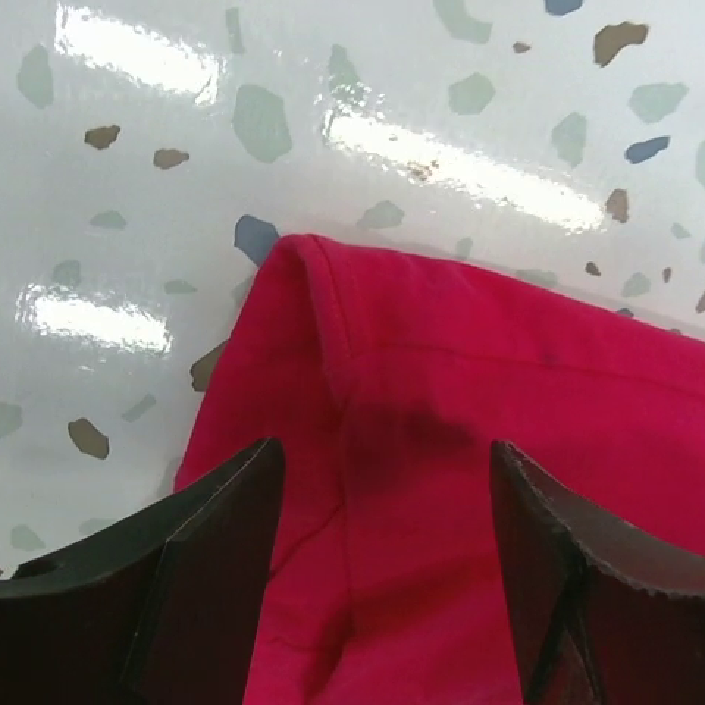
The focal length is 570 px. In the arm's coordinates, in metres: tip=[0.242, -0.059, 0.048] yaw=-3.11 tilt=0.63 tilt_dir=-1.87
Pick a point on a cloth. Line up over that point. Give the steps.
Cloth: pixel (382, 360)
Going straight down, the gripper lands at: (376, 435)
Error right in the picture ≈ 0.001 m
Error up in the picture ≈ 0.023 m
Picture right, in the arm's axes = (cos(yaw), sin(yaw)) = (cos(-3.11), sin(-3.11)) = (-1.000, -0.032)
Picture up, in the arm's axes = (-sin(yaw), cos(yaw)) = (0.032, -1.000)
Move = error right · picture right + error up · picture up = 0.001 · (-1.000, -0.032) + 0.023 · (0.032, -1.000) = (0.000, -0.023) m
Goal = tip + move = (0.242, -0.059) + (0.000, -0.023) = (0.242, -0.082) m
Distance to move = √(0.000² + (-0.023)²) = 0.023 m
Already lined up (within 0.02 m)? 0.023 ≥ 0.02, so no
